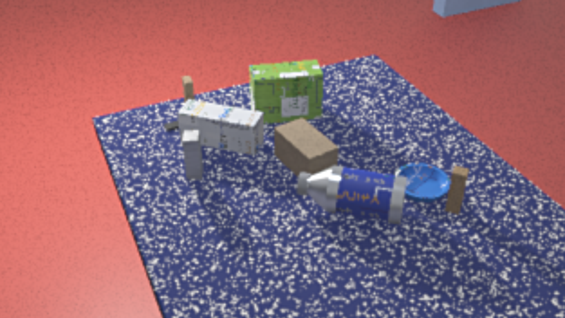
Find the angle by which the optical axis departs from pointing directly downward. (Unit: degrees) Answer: ~53 deg
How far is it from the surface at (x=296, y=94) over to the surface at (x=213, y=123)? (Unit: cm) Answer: ~14.6 centimetres
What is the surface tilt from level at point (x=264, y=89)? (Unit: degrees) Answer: ~89 deg
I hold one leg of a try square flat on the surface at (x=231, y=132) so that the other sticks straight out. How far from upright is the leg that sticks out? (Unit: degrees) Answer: ~89 deg
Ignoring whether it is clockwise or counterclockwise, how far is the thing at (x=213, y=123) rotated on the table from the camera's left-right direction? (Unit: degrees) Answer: ~18 deg
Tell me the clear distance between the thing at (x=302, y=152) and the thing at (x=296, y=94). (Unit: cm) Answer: ~6.8 centimetres
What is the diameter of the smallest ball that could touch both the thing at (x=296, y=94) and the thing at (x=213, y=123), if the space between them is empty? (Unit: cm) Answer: ~3.7 centimetres
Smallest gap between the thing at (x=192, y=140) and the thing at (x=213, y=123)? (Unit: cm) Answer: ~5.4 centimetres
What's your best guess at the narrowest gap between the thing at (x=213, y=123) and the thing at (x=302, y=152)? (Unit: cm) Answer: ~2.9 centimetres
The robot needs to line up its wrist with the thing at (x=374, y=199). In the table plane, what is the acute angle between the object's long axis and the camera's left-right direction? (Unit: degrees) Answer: ~15 deg
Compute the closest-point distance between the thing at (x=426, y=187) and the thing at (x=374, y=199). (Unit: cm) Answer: ~0.8 centimetres
